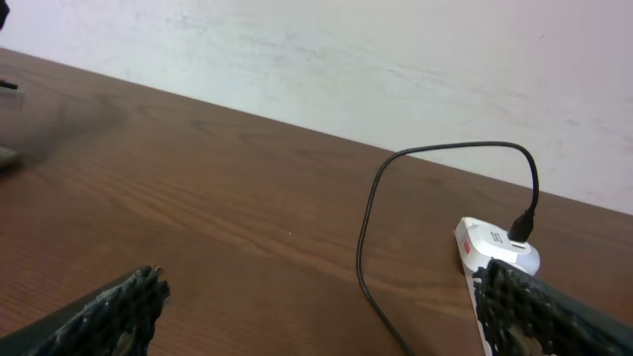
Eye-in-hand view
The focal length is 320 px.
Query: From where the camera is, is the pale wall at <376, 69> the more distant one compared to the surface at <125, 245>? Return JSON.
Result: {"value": true}
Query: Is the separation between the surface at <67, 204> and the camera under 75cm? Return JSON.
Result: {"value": true}
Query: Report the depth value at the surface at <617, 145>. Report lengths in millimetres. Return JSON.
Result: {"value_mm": 523}
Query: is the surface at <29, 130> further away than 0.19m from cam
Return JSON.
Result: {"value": true}
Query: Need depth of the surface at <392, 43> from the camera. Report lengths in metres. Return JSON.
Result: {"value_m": 0.526}
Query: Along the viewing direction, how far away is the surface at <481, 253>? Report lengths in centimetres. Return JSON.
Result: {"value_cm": 32.1}
